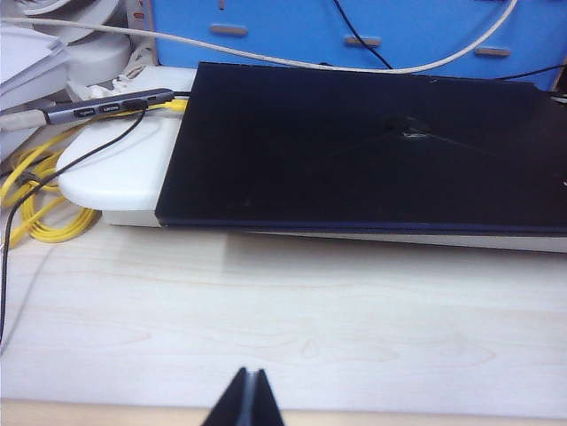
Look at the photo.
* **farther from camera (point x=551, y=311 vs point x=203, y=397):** point x=551, y=311
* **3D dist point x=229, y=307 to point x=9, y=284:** 14.1 centimetres
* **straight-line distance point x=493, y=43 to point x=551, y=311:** 32.4 centimetres
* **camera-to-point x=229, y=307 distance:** 25.5 centimetres
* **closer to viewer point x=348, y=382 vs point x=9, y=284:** point x=348, y=382
